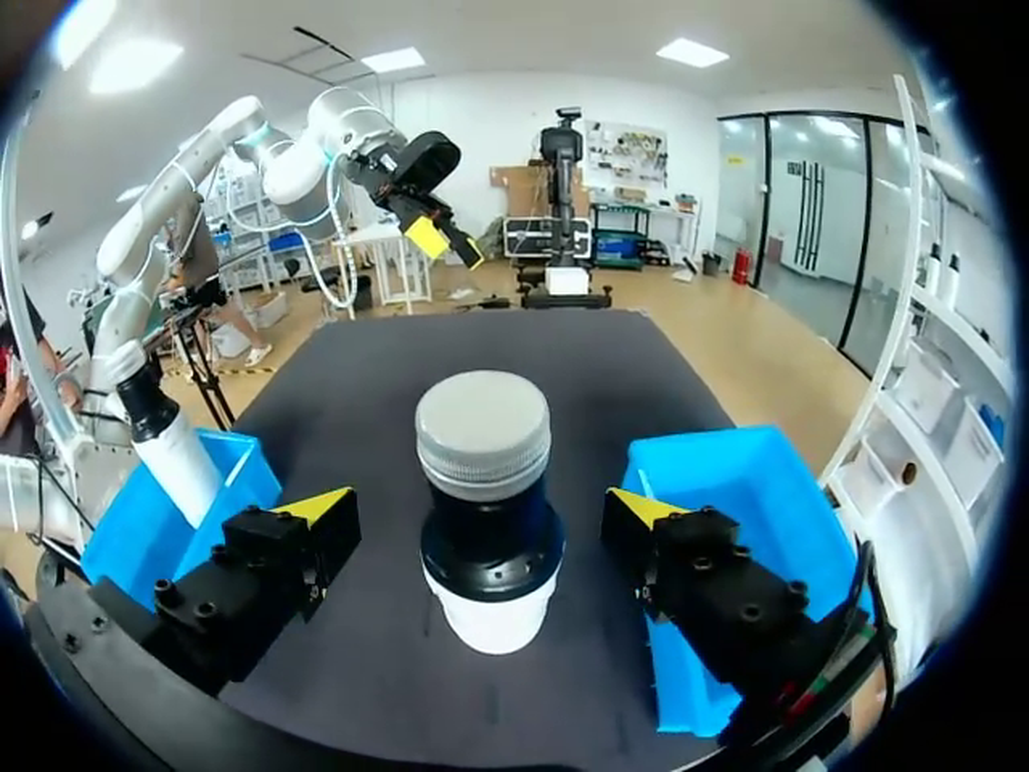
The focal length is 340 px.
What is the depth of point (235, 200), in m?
3.079
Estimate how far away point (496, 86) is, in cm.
289.6
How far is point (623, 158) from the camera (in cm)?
338.1
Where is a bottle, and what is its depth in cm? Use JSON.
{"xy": [491, 531], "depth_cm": 10.3}
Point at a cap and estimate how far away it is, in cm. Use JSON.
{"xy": [484, 418], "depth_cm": 9.4}
